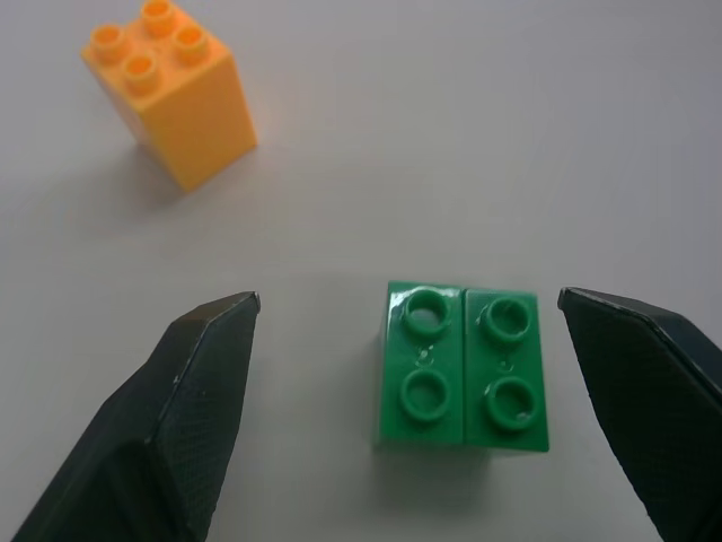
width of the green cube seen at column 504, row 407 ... 16 millimetres
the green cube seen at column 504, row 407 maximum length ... 31 millimetres
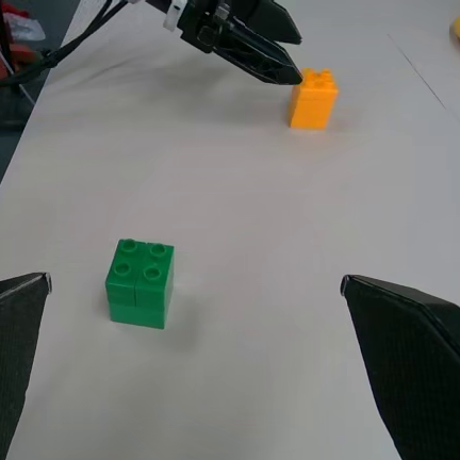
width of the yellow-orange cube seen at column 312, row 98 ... 32 millimetres
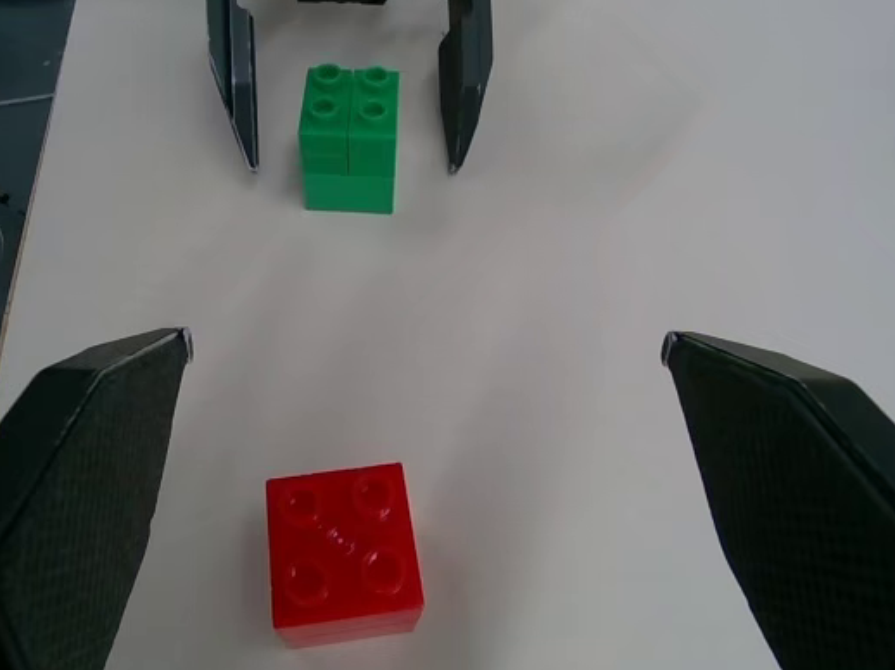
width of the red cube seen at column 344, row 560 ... 29 millimetres
